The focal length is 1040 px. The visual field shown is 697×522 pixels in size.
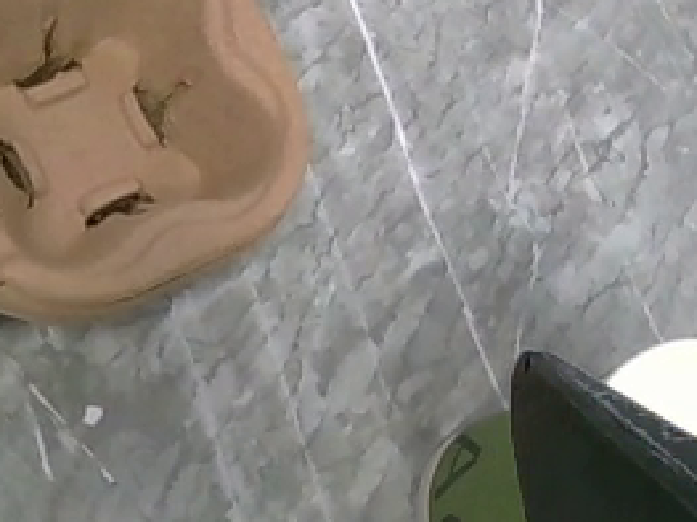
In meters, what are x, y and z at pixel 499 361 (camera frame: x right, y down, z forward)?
(0.054, 0.036, 0.383)

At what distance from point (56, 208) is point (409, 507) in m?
0.156

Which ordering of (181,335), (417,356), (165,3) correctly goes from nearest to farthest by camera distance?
(165,3) → (181,335) → (417,356)

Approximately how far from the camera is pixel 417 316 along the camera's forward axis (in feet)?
1.224

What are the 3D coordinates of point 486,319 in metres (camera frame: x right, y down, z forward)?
(0.049, 0.021, 0.384)

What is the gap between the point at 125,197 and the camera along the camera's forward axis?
0.307 meters

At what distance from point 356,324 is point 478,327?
0.158ft

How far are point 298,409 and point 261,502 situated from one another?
3.3 cm

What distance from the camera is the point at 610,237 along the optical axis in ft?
1.360

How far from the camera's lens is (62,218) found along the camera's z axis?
300 millimetres

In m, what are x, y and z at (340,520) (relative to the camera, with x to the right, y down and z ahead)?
(-0.003, 0.086, 0.345)

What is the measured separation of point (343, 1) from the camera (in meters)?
0.390

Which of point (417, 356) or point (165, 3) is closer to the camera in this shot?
point (165, 3)

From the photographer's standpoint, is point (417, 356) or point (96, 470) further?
point (417, 356)

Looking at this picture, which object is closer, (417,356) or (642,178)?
(417,356)

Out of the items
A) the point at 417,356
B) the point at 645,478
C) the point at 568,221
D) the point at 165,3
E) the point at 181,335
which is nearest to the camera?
the point at 645,478

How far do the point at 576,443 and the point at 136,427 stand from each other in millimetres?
226

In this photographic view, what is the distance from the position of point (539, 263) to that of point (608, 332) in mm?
38

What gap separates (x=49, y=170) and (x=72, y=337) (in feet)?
0.182

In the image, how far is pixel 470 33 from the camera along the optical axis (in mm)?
409

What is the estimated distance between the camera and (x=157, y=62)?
312mm

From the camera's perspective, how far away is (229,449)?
0.336 meters

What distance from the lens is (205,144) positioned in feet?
1.019
